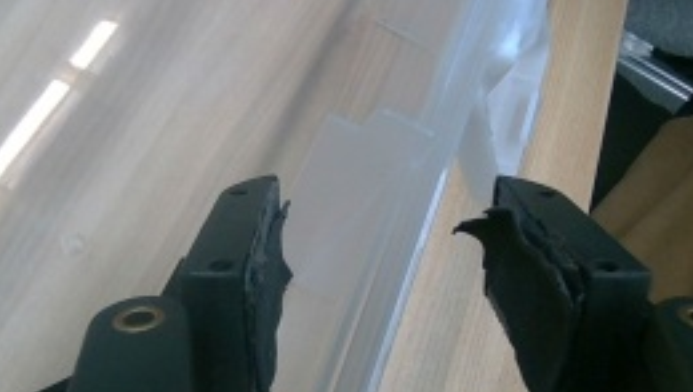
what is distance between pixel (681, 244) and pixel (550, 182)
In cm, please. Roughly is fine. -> Approximately 9 centimeters.
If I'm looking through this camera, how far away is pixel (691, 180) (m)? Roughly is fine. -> Somewhere near 0.30 meters.
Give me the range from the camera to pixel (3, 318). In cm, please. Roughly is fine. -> 16 centimeters from the camera.
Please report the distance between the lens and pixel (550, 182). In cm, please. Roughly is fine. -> Pixel (550, 182) sits about 24 centimeters away.
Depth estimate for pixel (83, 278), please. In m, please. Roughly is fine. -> Around 0.17 meters.
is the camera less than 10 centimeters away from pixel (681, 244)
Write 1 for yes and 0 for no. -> 0
